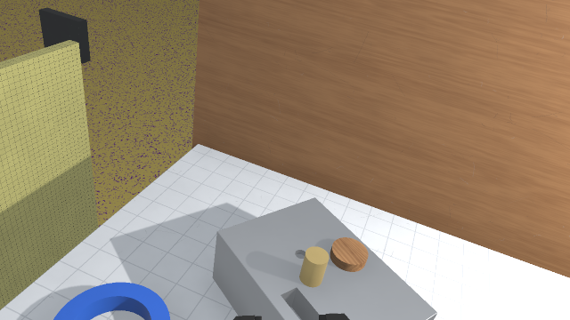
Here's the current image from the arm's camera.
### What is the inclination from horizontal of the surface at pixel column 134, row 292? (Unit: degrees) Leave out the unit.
0

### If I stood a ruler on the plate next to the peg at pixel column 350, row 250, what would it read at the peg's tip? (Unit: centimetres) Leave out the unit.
1

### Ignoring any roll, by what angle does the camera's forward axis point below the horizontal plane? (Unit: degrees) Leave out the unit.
33

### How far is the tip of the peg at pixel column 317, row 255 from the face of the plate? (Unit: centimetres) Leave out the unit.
3

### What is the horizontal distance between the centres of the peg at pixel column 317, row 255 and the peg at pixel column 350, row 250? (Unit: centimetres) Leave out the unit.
6

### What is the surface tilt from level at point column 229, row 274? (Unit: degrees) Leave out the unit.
90

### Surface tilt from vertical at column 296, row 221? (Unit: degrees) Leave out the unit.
90

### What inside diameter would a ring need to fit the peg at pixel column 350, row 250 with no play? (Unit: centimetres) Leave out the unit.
4

